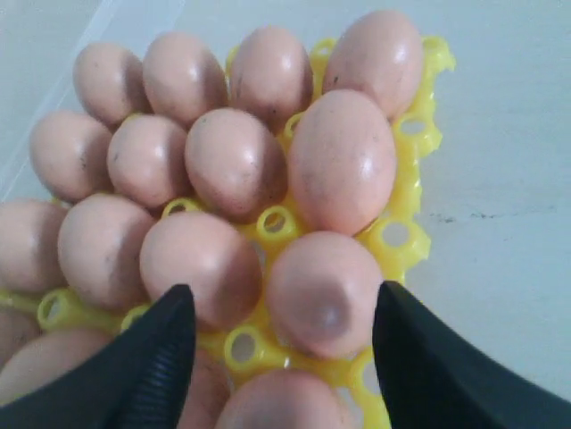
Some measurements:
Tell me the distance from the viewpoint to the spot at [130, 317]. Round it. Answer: The depth is 18 centimetres.
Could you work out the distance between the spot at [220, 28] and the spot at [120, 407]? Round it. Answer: Roughly 30 centimetres.
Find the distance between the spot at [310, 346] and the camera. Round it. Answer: Its depth is about 14 centimetres.
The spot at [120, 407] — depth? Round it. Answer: 7 centimetres or so.
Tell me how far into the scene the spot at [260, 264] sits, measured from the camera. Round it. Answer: Looks like 18 centimetres.
